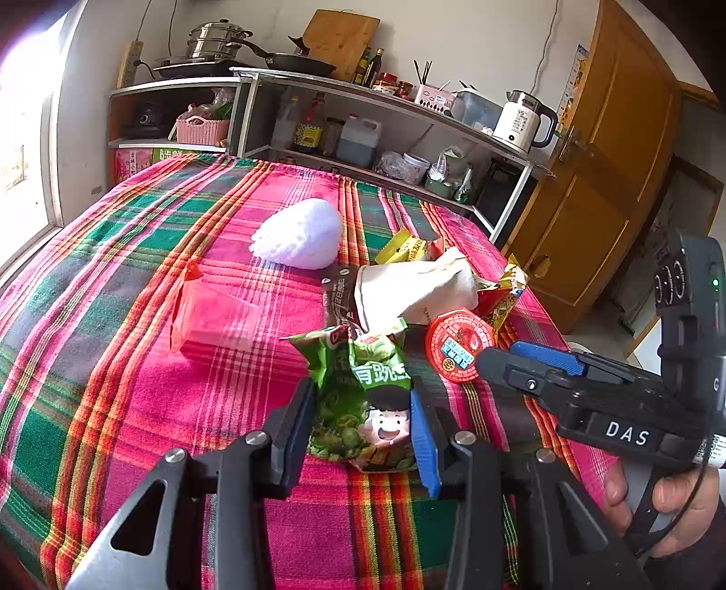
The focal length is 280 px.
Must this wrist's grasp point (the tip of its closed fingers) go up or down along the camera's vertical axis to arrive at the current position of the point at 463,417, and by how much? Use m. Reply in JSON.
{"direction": "down", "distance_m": 0.029}

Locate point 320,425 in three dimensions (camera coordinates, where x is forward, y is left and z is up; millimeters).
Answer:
(109, 16, -47)

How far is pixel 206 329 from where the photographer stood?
0.480ft

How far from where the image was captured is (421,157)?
117.9 centimetres

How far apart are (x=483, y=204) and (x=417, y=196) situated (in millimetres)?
314

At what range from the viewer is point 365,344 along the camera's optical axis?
119mm

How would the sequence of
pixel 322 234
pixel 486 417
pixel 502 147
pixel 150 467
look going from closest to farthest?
pixel 150 467, pixel 486 417, pixel 322 234, pixel 502 147

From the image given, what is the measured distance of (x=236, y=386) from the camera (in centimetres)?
12.8

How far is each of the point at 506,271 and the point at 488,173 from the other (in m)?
1.173

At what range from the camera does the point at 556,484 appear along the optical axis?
0.051 meters

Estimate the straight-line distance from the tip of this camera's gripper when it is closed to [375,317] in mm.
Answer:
59

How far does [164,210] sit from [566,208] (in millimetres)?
1337

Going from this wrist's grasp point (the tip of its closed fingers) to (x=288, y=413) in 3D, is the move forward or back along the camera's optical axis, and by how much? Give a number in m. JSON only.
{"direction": "back", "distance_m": 0.039}

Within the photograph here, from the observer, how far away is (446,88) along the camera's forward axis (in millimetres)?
802

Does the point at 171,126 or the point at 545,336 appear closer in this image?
the point at 545,336

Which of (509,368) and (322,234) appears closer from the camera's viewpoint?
(509,368)

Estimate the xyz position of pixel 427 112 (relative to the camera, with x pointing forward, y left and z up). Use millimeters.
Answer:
(695, -218, 628)

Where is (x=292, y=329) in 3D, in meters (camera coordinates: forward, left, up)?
(0.169, 0.040, -0.010)

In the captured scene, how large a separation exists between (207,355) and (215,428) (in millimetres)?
42

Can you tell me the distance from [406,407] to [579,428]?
0.074 meters

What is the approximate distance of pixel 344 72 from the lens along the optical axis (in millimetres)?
850

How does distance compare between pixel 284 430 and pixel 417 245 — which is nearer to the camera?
pixel 284 430

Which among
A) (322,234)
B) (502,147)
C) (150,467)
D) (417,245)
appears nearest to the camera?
(150,467)

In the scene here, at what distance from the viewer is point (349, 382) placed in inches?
4.47

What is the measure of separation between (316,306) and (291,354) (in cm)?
4.7

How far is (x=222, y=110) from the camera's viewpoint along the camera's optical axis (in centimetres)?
69.7

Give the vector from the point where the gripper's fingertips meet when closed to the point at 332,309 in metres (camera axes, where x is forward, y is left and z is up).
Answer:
(0.050, 0.016, 0.036)
